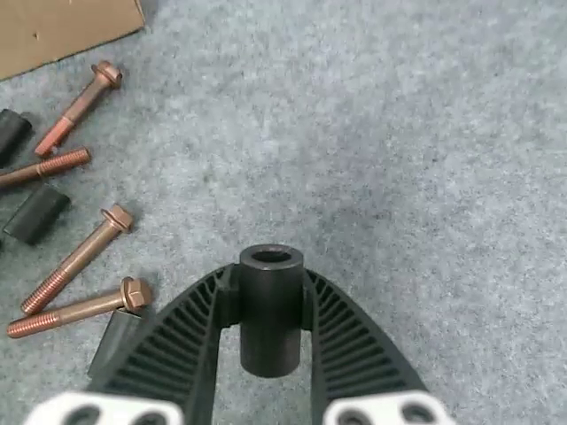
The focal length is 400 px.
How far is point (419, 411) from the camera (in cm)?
7.5
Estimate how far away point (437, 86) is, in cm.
28.2
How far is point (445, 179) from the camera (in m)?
0.26
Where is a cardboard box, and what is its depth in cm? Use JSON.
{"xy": [42, 31], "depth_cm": 25.1}
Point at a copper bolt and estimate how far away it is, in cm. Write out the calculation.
Location: (119, 220)
Edges: (21, 304), (126, 210)
Span in pixels = sqrt((126 - 21)^2 + (304 - 210)^2) = 141 px
Real span: about 7.4 cm
Distance = focal length * real span / span in pixels = 400 * 7.4 / 141 = 21.0 cm
